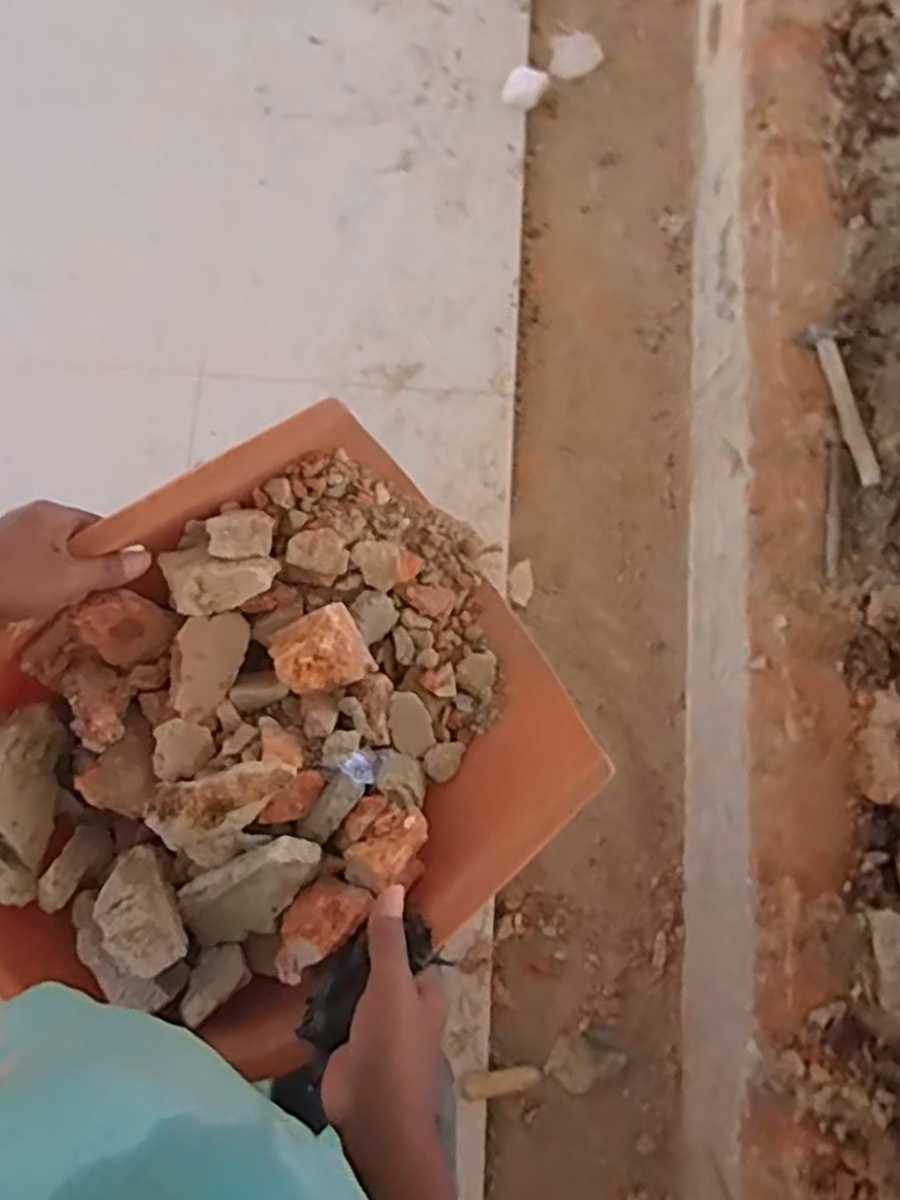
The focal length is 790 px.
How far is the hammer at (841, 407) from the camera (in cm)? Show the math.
Edges: (814, 326), (876, 487)
Real span across the view: about 26.8 cm
Span in the image = sqrt((876 - 814)^2 + (487 - 326)^2) = 173 px
Depth = focal length * real span / span in the image = 790 * 26.8 / 173 = 122.4 cm
